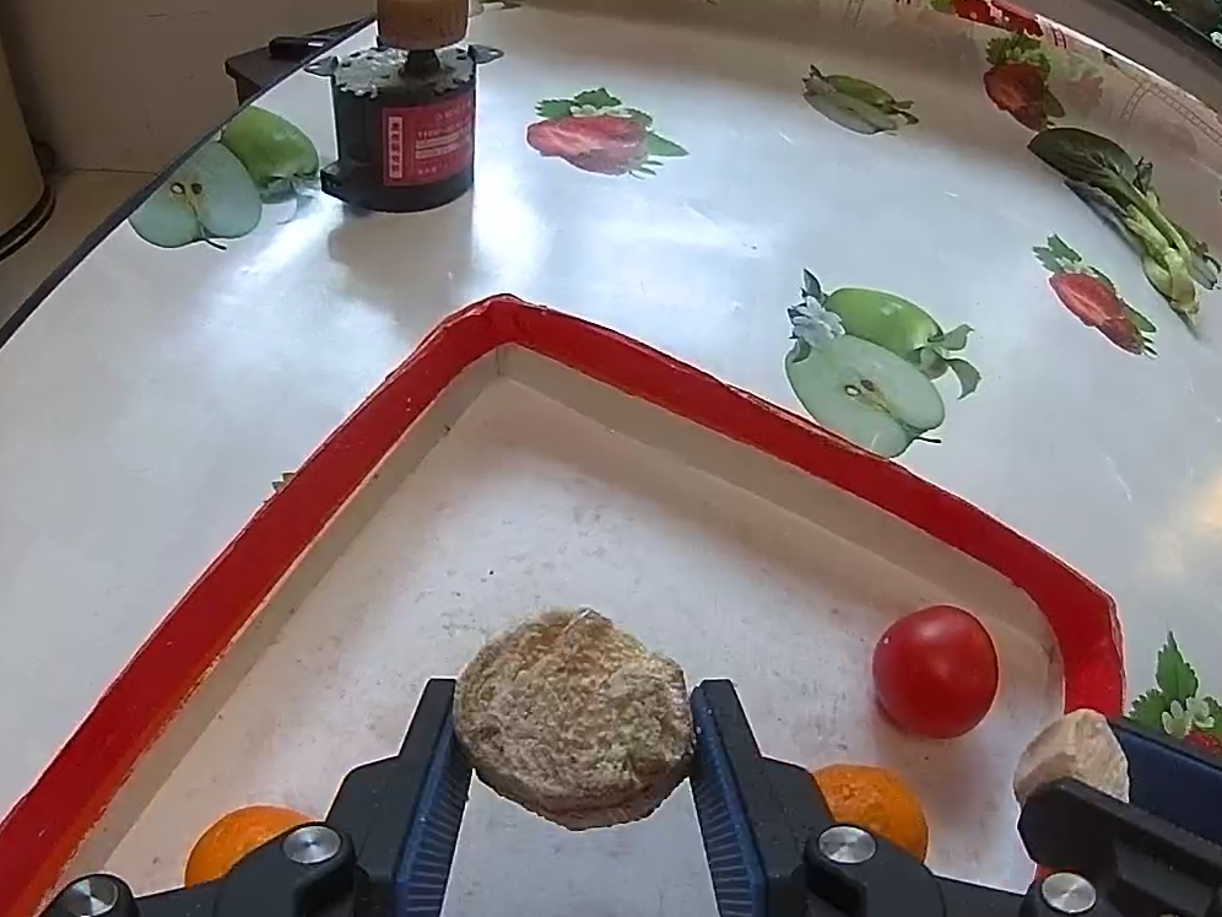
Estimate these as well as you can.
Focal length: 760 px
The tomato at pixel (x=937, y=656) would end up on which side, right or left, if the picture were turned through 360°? right
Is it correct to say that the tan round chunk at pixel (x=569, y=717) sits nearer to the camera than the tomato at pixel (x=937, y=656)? yes
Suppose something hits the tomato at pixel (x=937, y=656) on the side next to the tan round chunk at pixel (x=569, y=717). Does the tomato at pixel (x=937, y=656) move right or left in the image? right
